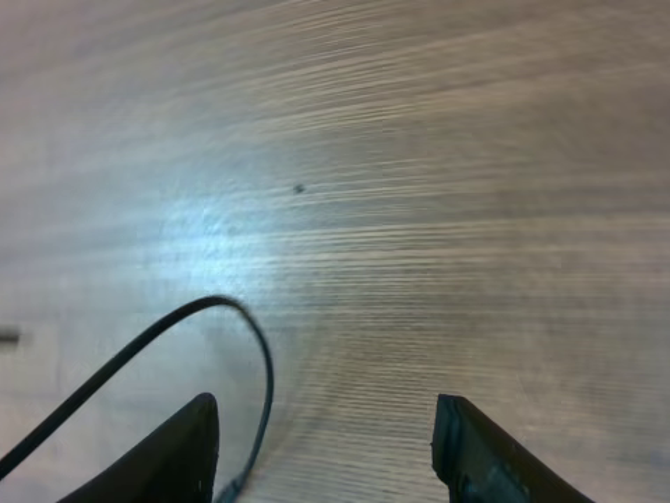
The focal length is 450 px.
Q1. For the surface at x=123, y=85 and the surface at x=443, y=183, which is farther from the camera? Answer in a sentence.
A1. As for the surface at x=123, y=85 and the surface at x=443, y=183, the farther away is the surface at x=123, y=85.

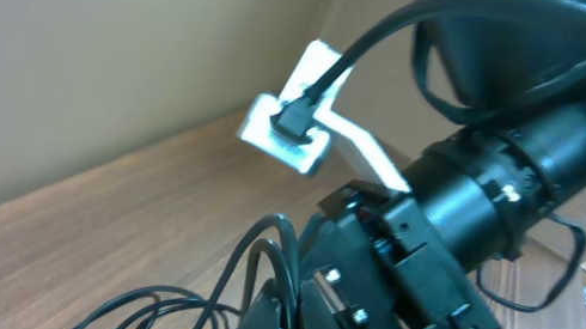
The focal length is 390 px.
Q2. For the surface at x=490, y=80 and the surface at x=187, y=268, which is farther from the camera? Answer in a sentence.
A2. As for the surface at x=490, y=80 and the surface at x=187, y=268, the farther away is the surface at x=187, y=268.

